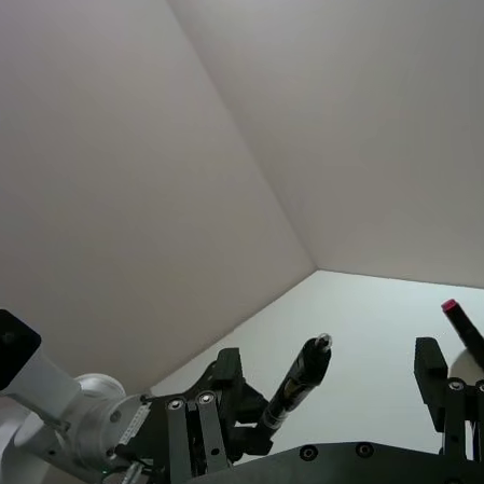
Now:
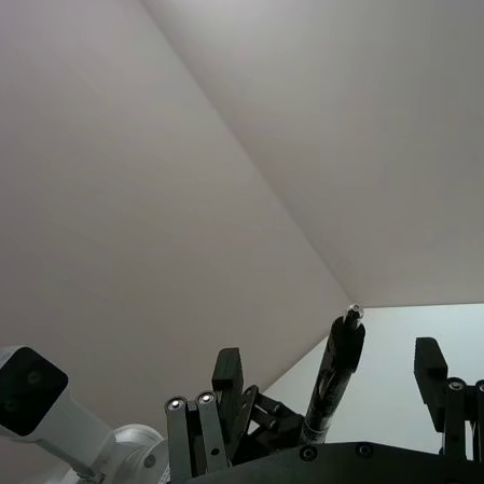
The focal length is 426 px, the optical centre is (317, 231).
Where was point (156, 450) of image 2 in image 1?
[122, 406]
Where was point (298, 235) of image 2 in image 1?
[267, 193]
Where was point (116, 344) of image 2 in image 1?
[76, 283]
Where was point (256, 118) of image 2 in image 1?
[237, 70]
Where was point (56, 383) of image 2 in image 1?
[30, 343]
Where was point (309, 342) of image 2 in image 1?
[267, 297]
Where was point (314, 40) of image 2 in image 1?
[307, 4]
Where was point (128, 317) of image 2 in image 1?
[89, 258]
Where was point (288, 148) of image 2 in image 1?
[267, 106]
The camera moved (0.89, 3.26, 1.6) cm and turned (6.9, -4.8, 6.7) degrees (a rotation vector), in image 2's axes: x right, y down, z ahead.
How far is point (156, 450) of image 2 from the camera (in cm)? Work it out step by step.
In image 1: (122, 406)
Lens distortion: small
Without the rotation = (122, 406) rotated by (-6.9, 4.8, -6.7) degrees = (178, 483)
Parallax in y = 483 - 450 = 33 px
Pixels from centre = 483 - 231 = 252 px
Depth = (focal length * move down - pixels from centre * move ahead) / parallax = (426 * 3.26 - 252 * 1.6) / 33 = (1388.76 - 403.2) / 33 = 985.56 / 33 = 29.9 cm
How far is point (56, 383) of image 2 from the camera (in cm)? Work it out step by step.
In image 1: (30, 343)
Lens distortion: small
Without the rotation = (30, 343) rotated by (-6.9, 4.8, -6.7) degrees = (86, 424)
Parallax in y = 424 - 383 = 41 px
Pixels from centre = 424 - 231 = 193 px
Depth = (focal length * move down - pixels from centre * move ahead) / parallax = (426 * 3.26 - 193 * 1.6) / 41 = (1388.76 - 308.8) / 41 = 1079.96 / 41 = 26.3 cm
